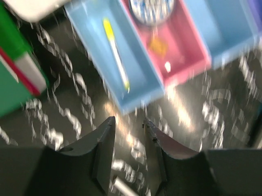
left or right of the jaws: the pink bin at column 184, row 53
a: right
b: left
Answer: a
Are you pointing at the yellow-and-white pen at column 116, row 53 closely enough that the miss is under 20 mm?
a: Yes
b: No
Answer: b
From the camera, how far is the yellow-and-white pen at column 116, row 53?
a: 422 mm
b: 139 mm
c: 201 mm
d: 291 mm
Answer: d
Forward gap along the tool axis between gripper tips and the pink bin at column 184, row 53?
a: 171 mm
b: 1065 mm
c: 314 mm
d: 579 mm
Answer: a
